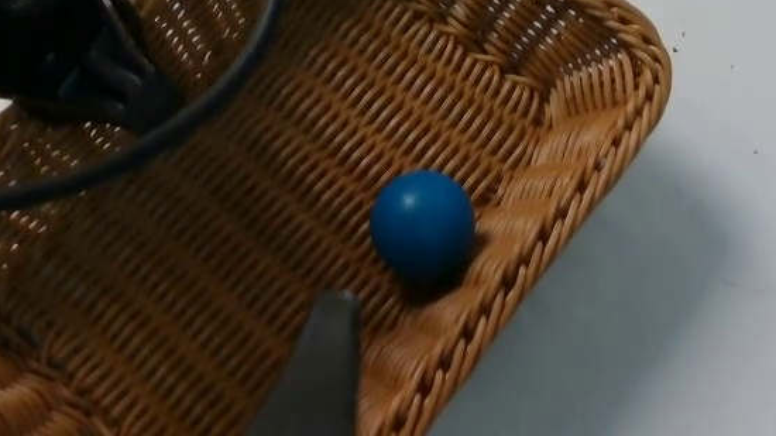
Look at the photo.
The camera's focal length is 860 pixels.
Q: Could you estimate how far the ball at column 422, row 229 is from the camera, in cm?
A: Around 33.9 centimetres
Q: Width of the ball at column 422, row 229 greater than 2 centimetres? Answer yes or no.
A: Yes
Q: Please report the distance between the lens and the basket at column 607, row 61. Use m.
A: Around 0.362 metres
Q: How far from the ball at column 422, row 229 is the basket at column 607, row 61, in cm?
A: Around 10.7 centimetres
